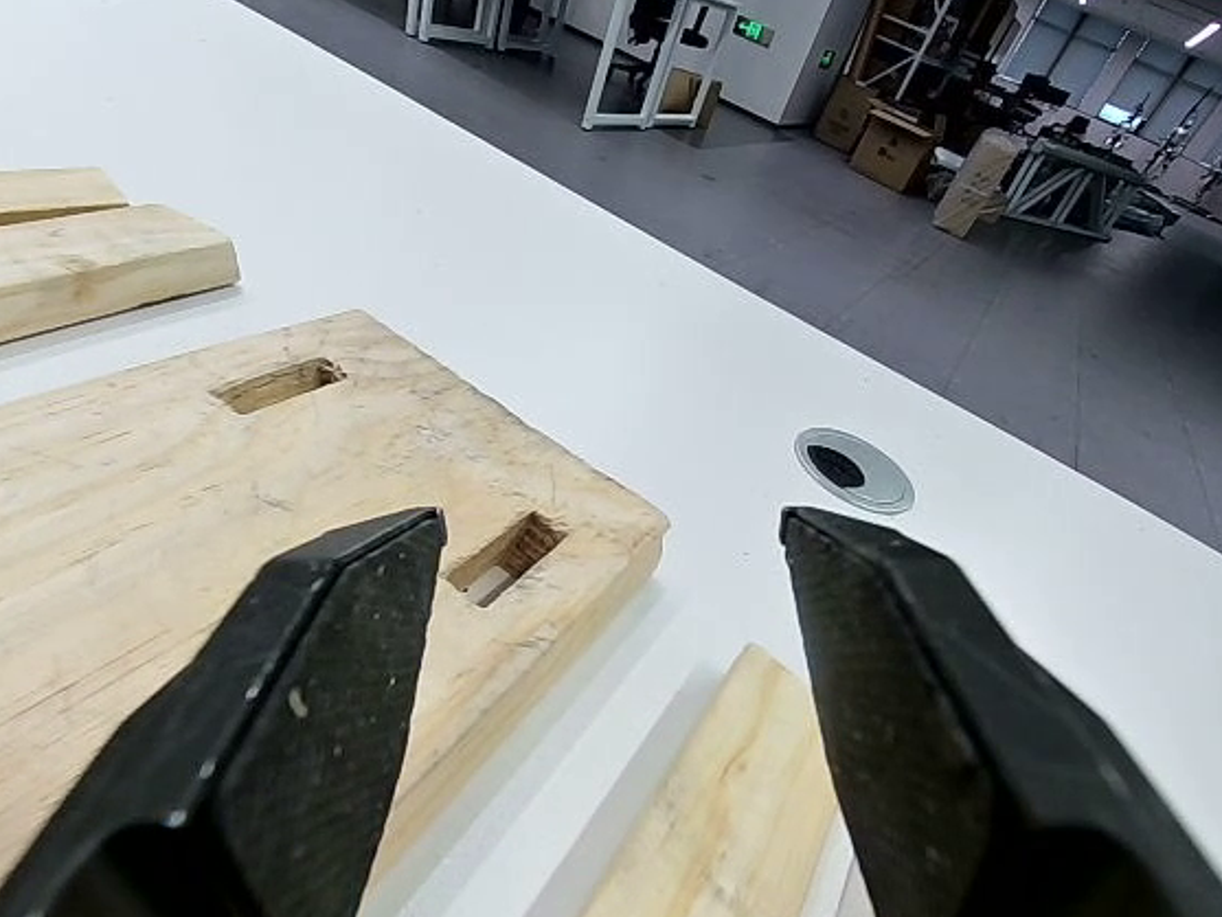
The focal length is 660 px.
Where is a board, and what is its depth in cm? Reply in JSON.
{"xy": [703, 889], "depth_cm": 13.1}
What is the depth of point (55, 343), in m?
0.21
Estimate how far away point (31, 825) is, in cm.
10.3
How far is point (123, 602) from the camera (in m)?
0.13
